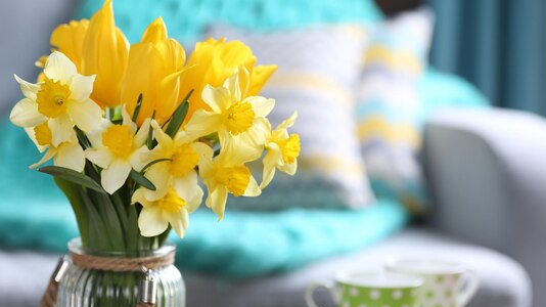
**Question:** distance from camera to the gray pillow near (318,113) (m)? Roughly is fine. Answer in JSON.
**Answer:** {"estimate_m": 2.6}

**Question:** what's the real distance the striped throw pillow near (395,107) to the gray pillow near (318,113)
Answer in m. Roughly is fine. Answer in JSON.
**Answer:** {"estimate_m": 0.2}

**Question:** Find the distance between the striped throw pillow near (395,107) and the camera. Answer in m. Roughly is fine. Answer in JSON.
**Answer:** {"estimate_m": 2.8}

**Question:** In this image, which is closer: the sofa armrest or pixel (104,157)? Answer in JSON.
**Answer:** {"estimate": "pixel (104,157)"}

